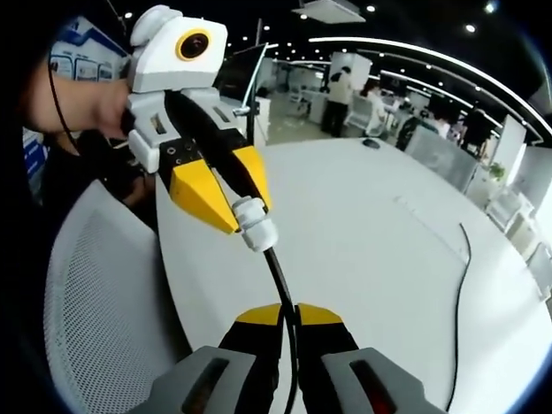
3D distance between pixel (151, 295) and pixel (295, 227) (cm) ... 28.5
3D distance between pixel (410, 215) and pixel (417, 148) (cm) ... 72.3
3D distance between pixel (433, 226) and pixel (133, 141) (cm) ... 62.9
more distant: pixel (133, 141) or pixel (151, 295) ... pixel (151, 295)
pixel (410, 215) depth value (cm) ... 42.4
